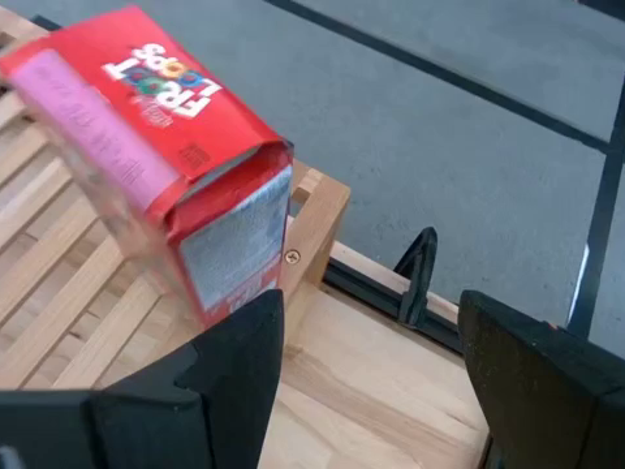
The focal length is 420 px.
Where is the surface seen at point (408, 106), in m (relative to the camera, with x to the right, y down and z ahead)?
(0.347, -0.462, 1.500)

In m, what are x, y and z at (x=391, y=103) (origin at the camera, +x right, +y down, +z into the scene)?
(0.285, -0.470, 1.501)

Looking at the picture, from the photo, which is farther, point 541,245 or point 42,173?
point 541,245

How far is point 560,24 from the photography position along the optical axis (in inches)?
69.57

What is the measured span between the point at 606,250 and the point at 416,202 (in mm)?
628

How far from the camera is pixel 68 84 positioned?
4.45 inches

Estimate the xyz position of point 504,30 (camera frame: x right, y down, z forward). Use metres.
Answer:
(0.808, -0.857, 1.721)

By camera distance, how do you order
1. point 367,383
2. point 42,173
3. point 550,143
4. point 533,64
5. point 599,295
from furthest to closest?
point 533,64 > point 550,143 > point 599,295 > point 367,383 > point 42,173

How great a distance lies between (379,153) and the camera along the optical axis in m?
1.395

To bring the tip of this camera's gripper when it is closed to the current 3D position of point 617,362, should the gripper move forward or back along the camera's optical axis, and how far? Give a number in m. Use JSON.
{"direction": "back", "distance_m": 0.044}

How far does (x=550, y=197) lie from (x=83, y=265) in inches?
57.79

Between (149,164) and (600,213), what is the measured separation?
5.248 feet

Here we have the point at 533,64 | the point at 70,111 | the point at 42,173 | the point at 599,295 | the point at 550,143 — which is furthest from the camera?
the point at 533,64

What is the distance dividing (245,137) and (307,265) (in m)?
0.131

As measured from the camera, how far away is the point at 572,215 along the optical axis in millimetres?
1334

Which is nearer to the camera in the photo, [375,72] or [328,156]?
[328,156]

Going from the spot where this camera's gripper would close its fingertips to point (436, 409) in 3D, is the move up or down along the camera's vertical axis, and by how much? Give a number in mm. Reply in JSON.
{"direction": "down", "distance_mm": 135}

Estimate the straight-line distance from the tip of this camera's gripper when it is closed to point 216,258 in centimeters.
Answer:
5.5

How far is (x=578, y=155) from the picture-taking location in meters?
1.450

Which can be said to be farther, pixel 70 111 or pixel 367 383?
pixel 367 383

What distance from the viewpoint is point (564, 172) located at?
141.2cm

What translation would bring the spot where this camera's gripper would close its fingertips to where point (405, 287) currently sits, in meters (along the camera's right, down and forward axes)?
(0.074, 0.032, 0.295)

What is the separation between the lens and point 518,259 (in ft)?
4.091

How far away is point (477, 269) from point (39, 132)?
118.1 cm

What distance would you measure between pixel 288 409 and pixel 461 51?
1.680 meters

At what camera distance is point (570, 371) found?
61mm

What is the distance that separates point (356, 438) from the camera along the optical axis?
1.149 feet
